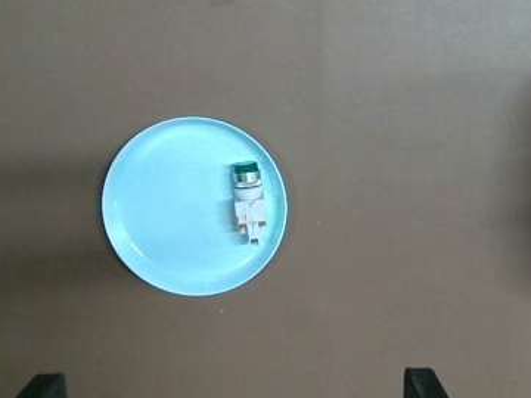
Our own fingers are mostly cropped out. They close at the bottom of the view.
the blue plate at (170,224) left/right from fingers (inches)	left 3.8
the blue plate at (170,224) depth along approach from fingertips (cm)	41.8
